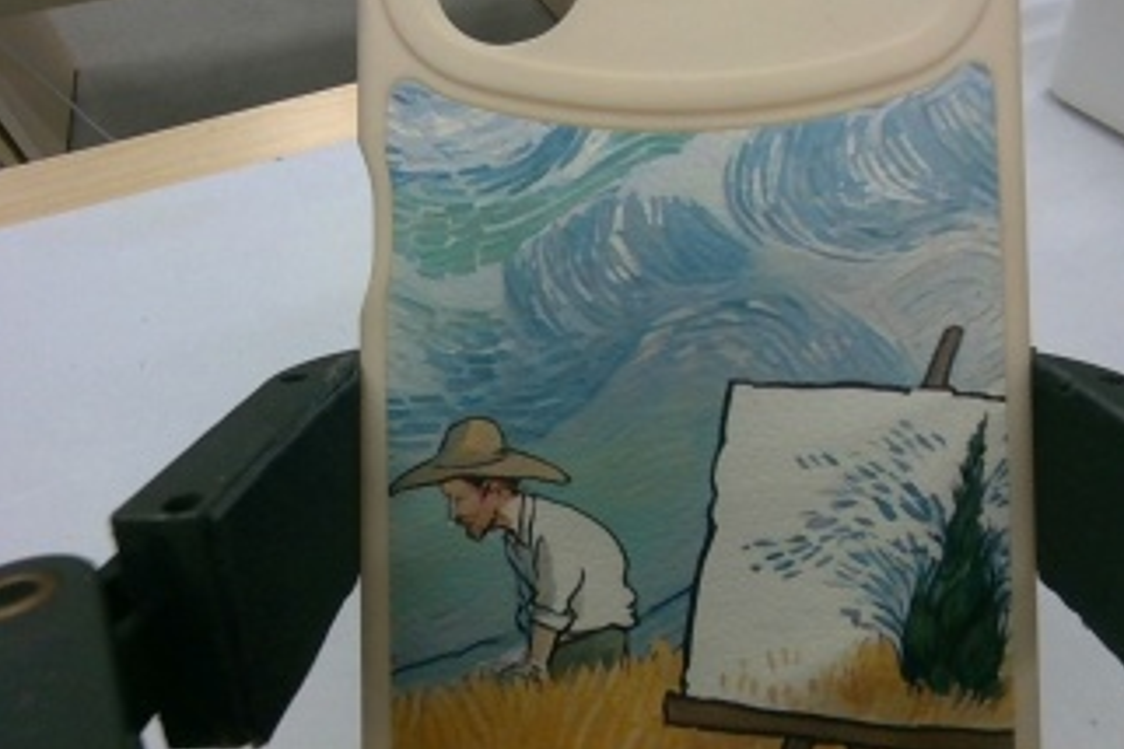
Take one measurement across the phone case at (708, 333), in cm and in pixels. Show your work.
Physical size ≈ 7.0 cm
Edge pixels: (365, 336), (1024, 331)
Size in pixels = √((1024 − 365)² + (336 − 331)²) = 659 px
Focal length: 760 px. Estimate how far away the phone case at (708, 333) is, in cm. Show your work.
Depth = focal length × physical size ÷ size in pixels = 760 × 7.0 ÷ 659 = 8.1 cm
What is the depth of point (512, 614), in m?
0.078
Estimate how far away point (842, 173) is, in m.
0.079
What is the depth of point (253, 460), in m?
0.067
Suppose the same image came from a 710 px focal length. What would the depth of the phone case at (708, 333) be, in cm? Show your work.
Depth = focal length × physical size ÷ size in pixels = 710 × 7.0 ÷ 659 = 7.5 cm
